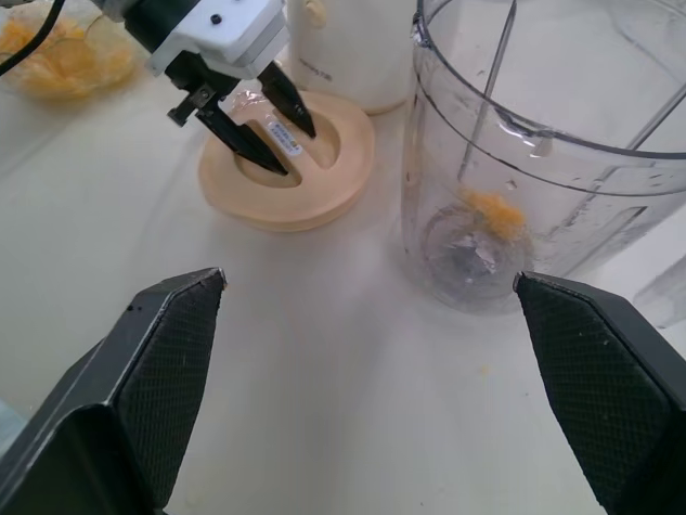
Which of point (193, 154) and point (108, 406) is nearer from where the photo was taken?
point (108, 406)

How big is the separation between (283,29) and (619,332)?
204 millimetres

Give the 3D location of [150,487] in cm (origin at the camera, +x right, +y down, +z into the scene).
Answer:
(-2.8, 3.4, 6.1)

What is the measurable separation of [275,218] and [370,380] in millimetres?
127

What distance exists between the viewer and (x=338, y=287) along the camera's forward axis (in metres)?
0.289

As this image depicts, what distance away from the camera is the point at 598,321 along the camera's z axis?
70mm

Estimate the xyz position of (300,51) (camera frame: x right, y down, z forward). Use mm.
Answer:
(-34, -165, 339)

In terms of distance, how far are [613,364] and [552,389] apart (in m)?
0.021

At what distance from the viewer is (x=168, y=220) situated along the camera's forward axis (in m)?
0.313

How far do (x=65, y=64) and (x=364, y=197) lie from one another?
0.263 meters

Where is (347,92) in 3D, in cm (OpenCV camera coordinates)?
(0.4, -13.4, 34.6)

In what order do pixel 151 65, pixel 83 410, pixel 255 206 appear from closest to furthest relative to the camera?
pixel 83 410, pixel 151 65, pixel 255 206

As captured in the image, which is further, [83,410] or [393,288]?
[393,288]

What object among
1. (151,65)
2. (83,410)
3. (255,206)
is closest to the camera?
(83,410)

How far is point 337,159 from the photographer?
1.052 ft

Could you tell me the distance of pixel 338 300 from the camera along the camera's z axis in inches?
11.21

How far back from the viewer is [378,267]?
29.8 centimetres

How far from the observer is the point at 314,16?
30.6 centimetres

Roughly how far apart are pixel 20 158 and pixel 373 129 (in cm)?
28.9

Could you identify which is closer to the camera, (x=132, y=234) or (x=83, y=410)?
(x=83, y=410)

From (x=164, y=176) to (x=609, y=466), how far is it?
337 millimetres

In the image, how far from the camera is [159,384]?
65 mm

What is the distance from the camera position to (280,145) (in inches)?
12.60
